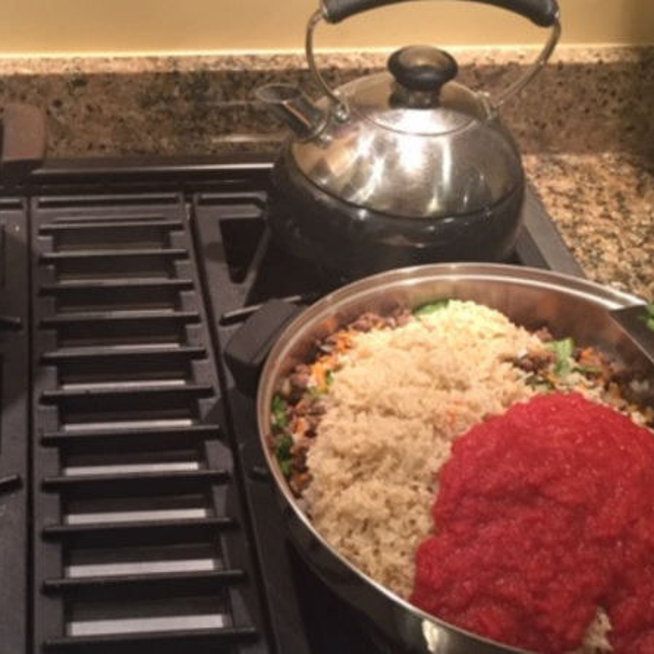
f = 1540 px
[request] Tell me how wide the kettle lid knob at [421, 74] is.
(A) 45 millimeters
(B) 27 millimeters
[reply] A
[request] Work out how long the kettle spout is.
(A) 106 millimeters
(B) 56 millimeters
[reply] B
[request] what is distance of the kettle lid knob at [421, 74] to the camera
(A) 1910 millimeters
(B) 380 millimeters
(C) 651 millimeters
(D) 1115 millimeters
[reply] D
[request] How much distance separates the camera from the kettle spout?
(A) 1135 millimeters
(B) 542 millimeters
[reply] A
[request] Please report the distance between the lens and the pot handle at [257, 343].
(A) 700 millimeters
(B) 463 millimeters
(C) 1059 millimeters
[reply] C
